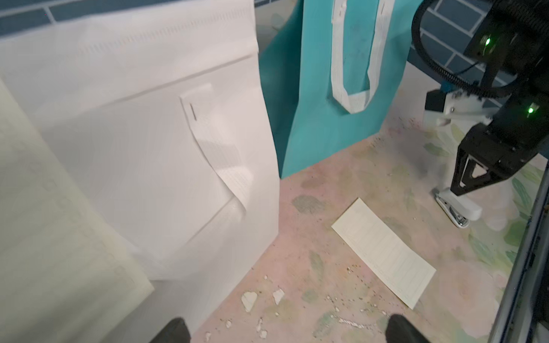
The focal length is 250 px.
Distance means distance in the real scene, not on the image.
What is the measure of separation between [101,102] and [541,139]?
41.0cm

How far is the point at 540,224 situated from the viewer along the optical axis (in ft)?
1.377

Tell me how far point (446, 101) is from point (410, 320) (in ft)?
0.912

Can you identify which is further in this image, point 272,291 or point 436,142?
point 436,142

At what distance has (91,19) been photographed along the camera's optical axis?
4.61 inches

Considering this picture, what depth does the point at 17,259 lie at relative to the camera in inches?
4.33

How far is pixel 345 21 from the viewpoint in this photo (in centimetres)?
27.8

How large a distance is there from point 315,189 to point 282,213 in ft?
0.211

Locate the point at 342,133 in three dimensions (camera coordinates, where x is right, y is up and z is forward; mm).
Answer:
(108, 55, 394)

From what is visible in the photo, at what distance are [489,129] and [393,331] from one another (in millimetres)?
340

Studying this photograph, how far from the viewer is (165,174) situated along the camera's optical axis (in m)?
0.165

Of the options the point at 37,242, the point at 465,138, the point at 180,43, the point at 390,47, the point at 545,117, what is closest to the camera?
the point at 37,242

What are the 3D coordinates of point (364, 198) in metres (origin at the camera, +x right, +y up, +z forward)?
(0.141, -0.041, 0.387)

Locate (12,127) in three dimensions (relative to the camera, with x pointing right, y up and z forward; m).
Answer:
(-0.102, 0.016, 0.105)

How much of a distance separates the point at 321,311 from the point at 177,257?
195 millimetres

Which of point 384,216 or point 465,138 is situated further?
point 384,216

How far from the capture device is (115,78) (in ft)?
0.426

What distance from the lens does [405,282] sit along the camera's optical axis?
330 millimetres

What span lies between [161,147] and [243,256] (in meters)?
0.163

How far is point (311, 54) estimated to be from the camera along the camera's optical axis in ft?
0.874

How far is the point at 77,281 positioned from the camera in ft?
0.423

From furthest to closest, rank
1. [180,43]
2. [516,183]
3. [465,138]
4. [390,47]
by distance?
[516,183] → [390,47] → [465,138] → [180,43]

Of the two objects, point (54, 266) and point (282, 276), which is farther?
point (282, 276)
